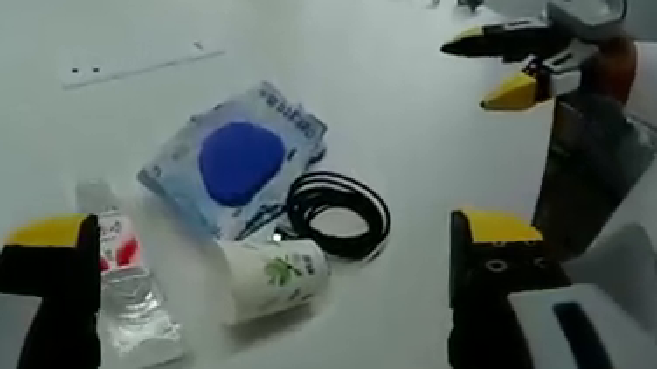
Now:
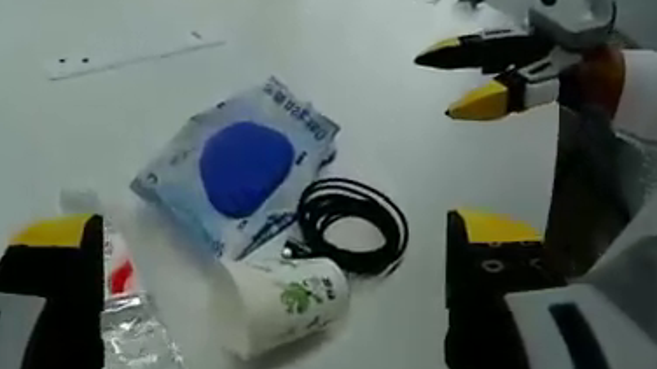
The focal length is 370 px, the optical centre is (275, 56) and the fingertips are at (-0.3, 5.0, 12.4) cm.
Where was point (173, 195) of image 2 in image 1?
[174, 186]
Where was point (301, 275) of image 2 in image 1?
[284, 252]
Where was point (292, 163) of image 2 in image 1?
[283, 159]
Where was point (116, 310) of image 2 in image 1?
[121, 280]
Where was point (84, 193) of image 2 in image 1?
[95, 183]
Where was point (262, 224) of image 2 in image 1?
[255, 213]
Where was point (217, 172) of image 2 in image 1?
[214, 166]
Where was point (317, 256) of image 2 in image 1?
[301, 238]
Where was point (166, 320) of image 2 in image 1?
[167, 291]
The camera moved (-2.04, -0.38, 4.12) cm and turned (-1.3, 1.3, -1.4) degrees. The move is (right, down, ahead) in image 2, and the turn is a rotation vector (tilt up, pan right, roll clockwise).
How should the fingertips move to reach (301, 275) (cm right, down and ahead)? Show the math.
Match in image 1: (284, 252)
Lens distortion: too large to triangulate
Depth ≈ 21.8 cm
Right of the camera ≈ 1.7 cm
Down from the camera ≈ 14.8 cm
Offset = (right, down, depth) - fingertips = (1.7, 14.8, 21.8) - (-0.3, 5.0, 12.4) = (2.0, 9.8, 9.4) cm
Between the fingers? no
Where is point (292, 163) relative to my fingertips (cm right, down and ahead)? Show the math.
Match in image 1: (283, 159)
Lens distortion: small
Without the rotation = (283, 159) rotated by (1.3, -1.3, 1.4) degrees = (272, 150)
Disparity in x = 272 - 292 = -20 px
Pixels from centre = 272 - 275 = -3 px
Depth = (focal length · move right - pixels from centre · move ahead) / disparity = (370 · (-2.04) - (-3) · 4.12) / (-20) = (-754.8 - (-12.36)) / (-20) = -742.44 / (-20) = 37.1 cm
Right of the camera ≈ 1.8 cm
Down from the camera ≈ 11.1 cm
Offset = (right, down, depth) - fingertips = (1.8, 11.1, 37.1) - (-0.3, 5.0, 12.4) = (2.1, 6.1, 24.7) cm
Between the fingers? no
